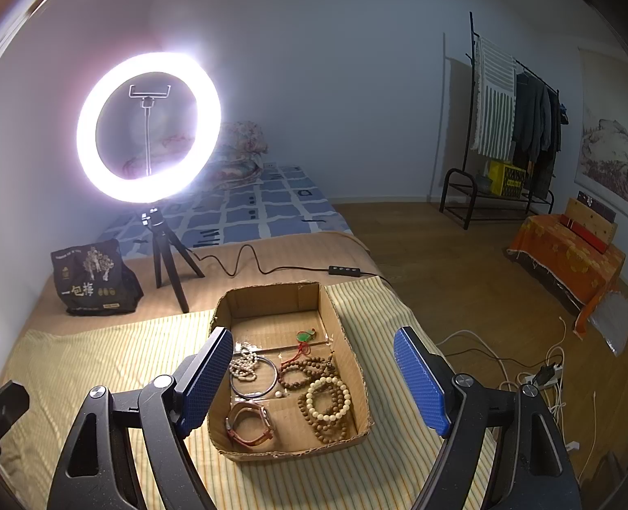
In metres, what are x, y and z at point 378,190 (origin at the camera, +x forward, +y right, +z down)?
(1.887, 0.503, -0.504)

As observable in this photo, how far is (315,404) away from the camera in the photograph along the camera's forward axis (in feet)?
0.925

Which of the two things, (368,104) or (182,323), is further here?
(368,104)

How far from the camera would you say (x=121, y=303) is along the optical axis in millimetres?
403

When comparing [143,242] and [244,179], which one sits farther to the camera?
[244,179]

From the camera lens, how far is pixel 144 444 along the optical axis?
202 millimetres

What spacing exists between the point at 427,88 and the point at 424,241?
4.052 ft

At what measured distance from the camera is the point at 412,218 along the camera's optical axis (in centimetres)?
167.6

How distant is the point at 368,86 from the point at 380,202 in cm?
91.2

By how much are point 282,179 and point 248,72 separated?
0.811 meters

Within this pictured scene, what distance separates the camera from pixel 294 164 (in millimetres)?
1651

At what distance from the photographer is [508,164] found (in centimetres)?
145.5

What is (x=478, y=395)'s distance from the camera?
6.2cm

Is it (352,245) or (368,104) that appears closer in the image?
(352,245)

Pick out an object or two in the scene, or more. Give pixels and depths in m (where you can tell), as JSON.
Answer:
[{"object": "brown watch", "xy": [249, 426], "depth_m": 0.252}, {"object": "cream bead bracelet", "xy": [329, 400]}, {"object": "shallow cardboard box", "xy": [342, 326]}, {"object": "thin metal bangle", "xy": [255, 377]}]

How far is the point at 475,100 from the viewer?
4.129ft

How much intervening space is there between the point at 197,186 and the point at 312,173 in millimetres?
859

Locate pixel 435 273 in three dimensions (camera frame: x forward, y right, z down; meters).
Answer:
(1.121, 0.590, 0.086)
